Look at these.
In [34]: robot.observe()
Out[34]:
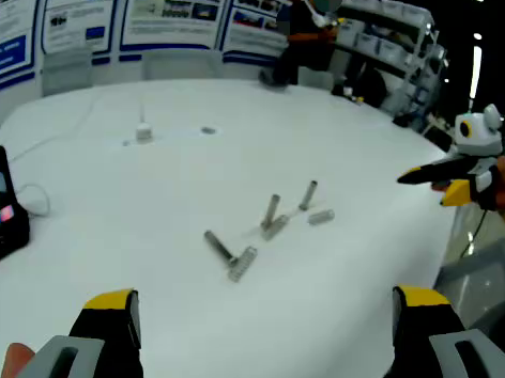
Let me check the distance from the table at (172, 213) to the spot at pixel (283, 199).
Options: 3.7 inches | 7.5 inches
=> 7.5 inches
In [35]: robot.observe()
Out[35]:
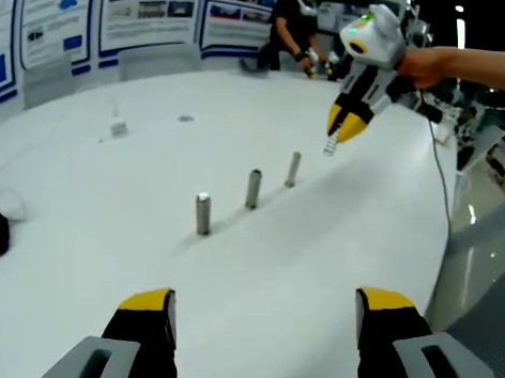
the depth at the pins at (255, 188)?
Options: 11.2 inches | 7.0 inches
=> 11.2 inches
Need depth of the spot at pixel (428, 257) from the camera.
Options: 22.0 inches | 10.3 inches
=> 10.3 inches
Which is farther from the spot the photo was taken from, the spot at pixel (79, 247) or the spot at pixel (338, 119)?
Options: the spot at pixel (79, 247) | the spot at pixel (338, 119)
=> the spot at pixel (338, 119)
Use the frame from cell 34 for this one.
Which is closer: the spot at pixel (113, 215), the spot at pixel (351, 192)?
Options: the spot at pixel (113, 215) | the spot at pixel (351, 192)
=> the spot at pixel (113, 215)
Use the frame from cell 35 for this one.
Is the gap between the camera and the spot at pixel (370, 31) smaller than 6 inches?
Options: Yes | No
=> No
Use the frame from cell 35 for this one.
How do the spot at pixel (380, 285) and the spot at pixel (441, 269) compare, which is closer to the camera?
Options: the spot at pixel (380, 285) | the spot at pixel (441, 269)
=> the spot at pixel (380, 285)
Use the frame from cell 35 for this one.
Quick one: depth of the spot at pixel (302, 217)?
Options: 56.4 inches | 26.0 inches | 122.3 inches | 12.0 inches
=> 12.0 inches
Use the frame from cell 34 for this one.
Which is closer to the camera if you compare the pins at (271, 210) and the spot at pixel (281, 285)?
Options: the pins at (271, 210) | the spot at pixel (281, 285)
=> the spot at pixel (281, 285)
